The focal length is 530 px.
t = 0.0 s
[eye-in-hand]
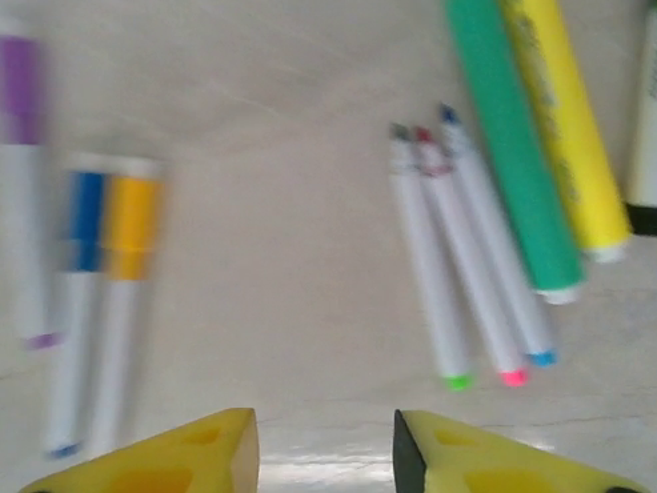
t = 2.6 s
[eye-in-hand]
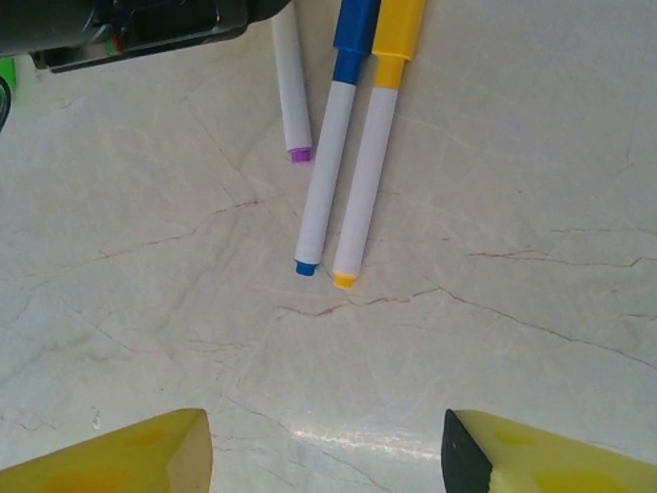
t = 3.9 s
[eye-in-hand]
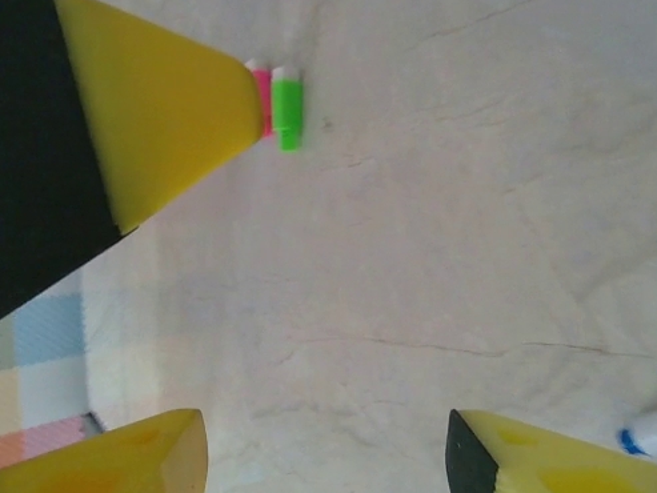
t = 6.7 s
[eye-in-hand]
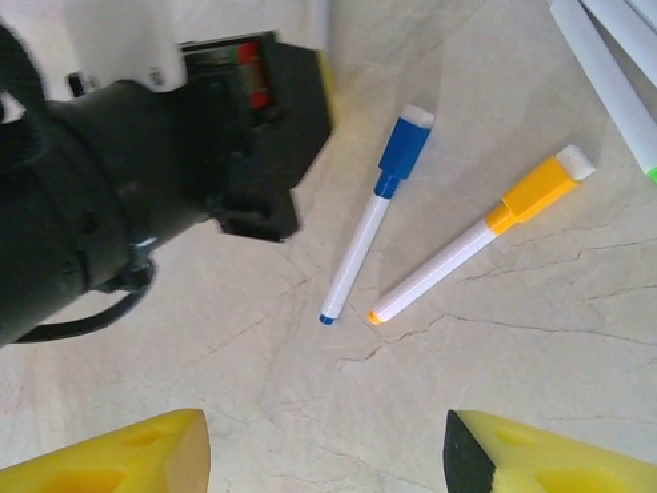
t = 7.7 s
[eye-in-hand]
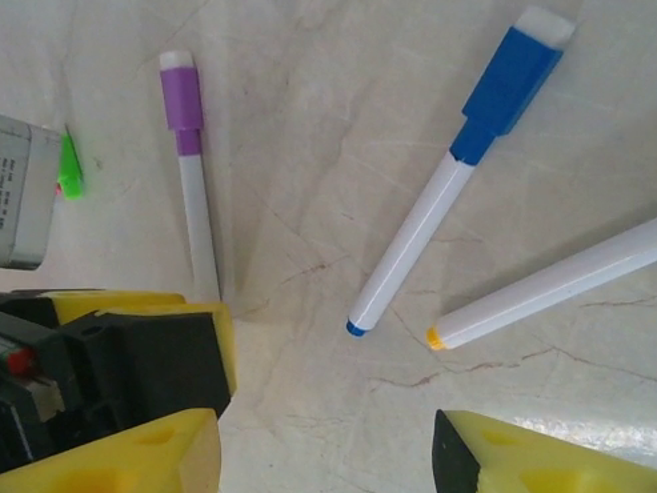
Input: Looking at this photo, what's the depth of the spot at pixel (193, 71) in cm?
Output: 21.0
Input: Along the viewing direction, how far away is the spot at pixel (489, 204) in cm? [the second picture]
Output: 17.5
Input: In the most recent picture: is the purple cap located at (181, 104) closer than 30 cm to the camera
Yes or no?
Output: Yes.
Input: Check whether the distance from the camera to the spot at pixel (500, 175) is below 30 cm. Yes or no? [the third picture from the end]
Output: Yes.
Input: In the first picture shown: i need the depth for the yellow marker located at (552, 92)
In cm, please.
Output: 15.1
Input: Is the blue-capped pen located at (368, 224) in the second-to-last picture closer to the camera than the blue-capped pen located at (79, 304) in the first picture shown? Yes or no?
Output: No.
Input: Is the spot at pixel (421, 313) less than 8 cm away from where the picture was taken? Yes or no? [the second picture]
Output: No.
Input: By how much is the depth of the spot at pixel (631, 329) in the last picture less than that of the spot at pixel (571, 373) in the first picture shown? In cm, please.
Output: 4.1
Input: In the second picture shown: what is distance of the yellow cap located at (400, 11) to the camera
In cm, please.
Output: 17.0
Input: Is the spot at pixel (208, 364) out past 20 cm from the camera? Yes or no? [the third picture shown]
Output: Yes.
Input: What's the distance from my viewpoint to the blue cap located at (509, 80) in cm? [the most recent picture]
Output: 12.9
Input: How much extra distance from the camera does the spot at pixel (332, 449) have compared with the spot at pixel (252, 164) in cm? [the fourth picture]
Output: 10.6
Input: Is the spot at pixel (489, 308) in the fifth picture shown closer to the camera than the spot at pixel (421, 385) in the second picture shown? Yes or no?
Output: Yes.
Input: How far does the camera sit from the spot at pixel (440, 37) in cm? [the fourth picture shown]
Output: 21.9
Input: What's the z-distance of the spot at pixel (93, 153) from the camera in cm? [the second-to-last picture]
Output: 14.9
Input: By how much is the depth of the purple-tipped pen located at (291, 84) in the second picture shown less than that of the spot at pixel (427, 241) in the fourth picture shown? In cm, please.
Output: 3.5
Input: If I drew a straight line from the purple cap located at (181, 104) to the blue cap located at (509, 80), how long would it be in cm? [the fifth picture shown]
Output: 13.3
